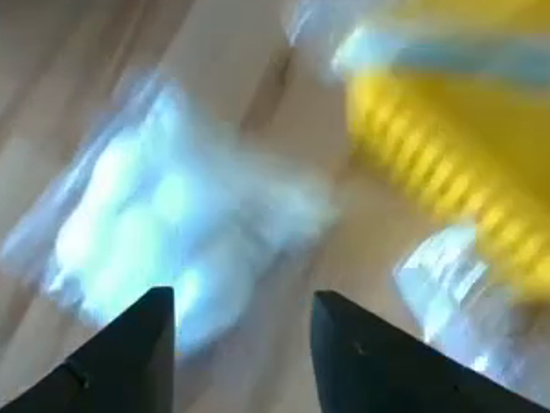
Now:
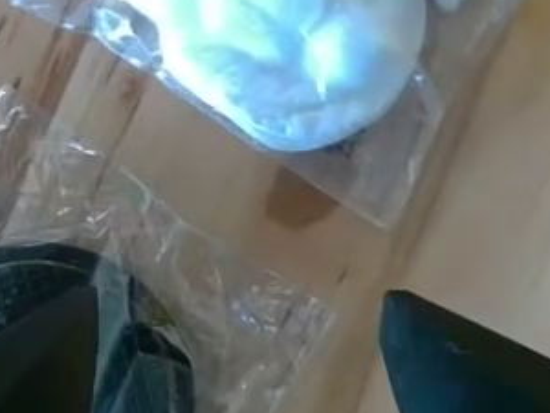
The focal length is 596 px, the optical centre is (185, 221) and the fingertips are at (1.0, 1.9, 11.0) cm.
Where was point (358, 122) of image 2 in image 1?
[215, 329]
